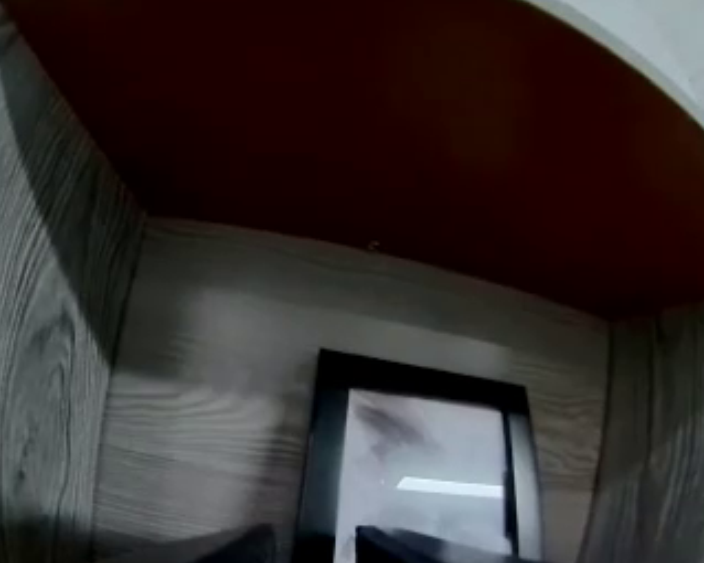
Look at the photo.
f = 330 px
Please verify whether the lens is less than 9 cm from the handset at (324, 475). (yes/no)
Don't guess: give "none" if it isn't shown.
none
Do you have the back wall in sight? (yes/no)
Yes.
